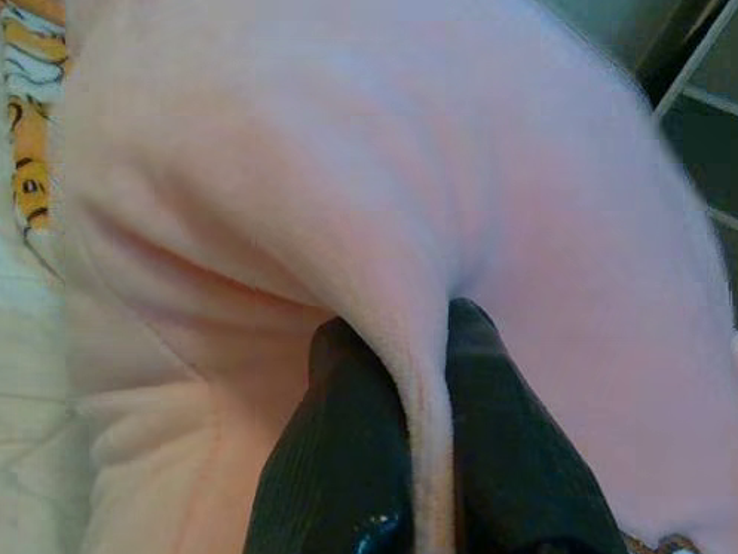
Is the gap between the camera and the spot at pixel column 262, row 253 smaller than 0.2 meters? yes
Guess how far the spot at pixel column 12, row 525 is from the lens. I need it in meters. About 0.265 meters from the camera.
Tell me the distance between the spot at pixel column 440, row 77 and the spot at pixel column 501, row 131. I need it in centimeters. ~1.6 centimeters
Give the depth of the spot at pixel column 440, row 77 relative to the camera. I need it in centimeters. Close to 11.5 centimeters.
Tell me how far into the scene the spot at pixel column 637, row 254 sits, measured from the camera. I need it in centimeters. The depth is 13.0 centimeters.
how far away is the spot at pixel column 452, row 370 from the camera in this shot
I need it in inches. The camera is 2.6 inches from the spot at pixel column 452, row 370.
